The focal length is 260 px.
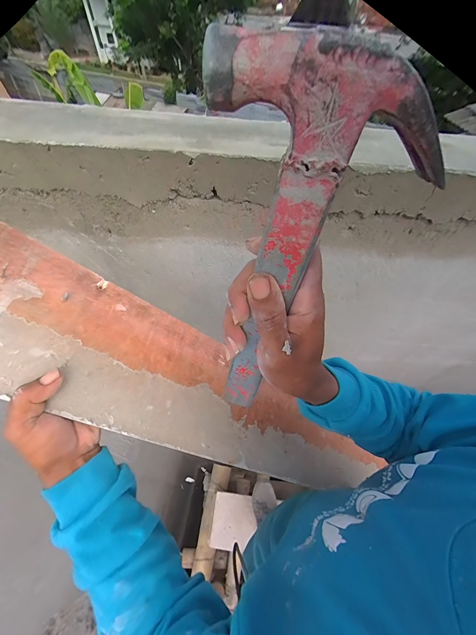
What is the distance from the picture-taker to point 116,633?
0.241 m

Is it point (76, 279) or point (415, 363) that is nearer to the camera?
point (76, 279)

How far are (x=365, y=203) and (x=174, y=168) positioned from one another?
0.927 feet

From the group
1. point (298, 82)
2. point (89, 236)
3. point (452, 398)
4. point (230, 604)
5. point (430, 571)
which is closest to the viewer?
point (298, 82)

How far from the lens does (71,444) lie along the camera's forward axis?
10.10 inches

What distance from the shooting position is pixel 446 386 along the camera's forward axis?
0.865 m

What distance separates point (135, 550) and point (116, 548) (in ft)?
0.067

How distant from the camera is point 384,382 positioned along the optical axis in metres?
0.331

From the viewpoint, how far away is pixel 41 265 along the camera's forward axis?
0.275 meters

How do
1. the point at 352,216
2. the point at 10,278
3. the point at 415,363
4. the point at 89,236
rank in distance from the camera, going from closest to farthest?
the point at 10,278
the point at 352,216
the point at 89,236
the point at 415,363

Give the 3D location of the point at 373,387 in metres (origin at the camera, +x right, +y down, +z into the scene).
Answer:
(0.162, 0.084, 0.311)

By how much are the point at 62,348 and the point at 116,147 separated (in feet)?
0.877

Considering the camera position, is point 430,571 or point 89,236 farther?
point 89,236

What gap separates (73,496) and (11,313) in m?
0.190

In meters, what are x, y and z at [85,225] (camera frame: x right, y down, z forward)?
(-0.264, -0.159, 0.449)

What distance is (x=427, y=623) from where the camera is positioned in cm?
13.7

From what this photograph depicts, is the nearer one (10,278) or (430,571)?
(430,571)

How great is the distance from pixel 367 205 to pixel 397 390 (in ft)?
0.876

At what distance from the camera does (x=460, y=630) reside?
0.126 metres

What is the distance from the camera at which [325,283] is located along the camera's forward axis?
0.551 m

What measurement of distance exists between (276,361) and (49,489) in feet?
0.853

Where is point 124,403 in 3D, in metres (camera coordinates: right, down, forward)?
(-0.128, 0.096, 0.292)

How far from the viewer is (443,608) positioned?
136mm
